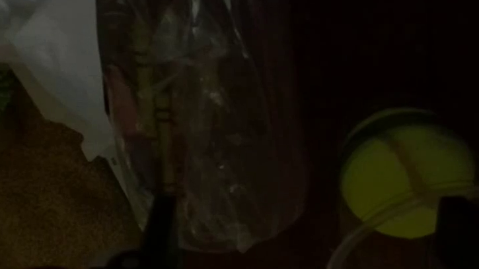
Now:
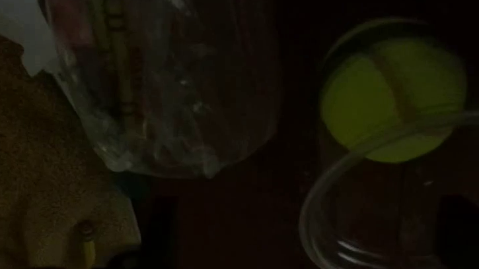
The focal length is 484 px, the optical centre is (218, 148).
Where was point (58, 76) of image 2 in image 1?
[111, 160]
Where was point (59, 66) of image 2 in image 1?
[114, 153]
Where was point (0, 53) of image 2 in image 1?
[62, 140]
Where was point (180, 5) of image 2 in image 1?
[221, 103]
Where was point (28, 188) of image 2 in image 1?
[74, 261]
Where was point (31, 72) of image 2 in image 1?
[89, 158]
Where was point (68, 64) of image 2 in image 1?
[123, 151]
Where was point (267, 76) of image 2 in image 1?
[295, 161]
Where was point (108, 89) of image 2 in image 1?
[154, 172]
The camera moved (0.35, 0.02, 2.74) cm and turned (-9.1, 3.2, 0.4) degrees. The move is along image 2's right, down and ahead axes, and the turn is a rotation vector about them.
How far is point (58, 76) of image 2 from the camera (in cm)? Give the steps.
In image 1: (111, 160)
Lens distortion: small
With the camera's turn undone = (111, 160) rotated by (9.1, -3.2, -0.4) degrees = (81, 83)
Shift in x = 81 - 58 = 23 px
Pixels from centre = 81 - 218 = -137 px
Depth = (focal length × move right - pixels from centre × move ahead) / shift = (484 × 0.35 - (-137) × 2.74) / 23 = (169.4 - (-375.38)) / 23 = 544.78 / 23 = 23.7 cm
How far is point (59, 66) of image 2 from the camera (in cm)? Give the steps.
In image 1: (114, 153)
Lens distortion: small
With the camera's turn undone = (114, 153) rotated by (9.1, -3.2, -0.4) degrees = (84, 76)
Shift in x = 84 - 59 = 25 px
Pixels from centre = 84 - 218 = -134 px
Depth = (focal length × move right - pixels from centre × move ahead) / shift = (484 × 0.35 - (-134) × 2.74) / 25 = (169.4 - (-367.16)) / 25 = 536.56 / 25 = 21.5 cm
